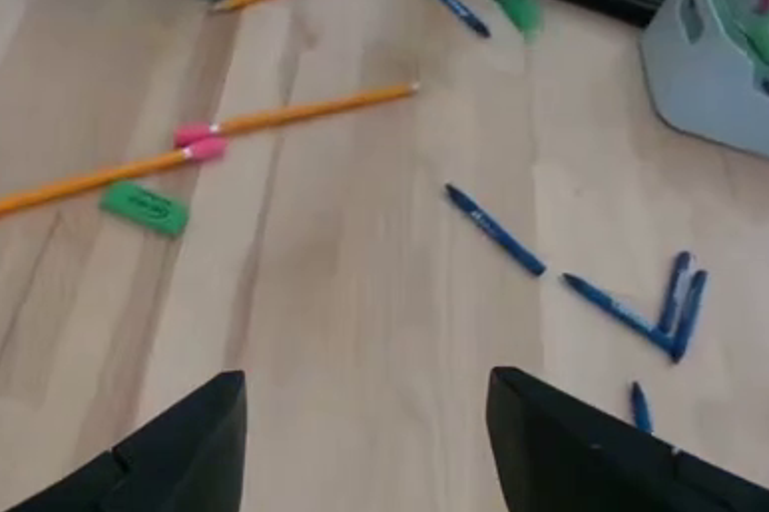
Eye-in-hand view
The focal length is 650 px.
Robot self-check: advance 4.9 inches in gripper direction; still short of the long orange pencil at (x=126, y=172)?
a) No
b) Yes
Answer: b) Yes
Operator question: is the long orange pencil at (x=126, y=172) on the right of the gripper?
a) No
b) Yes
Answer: a) No
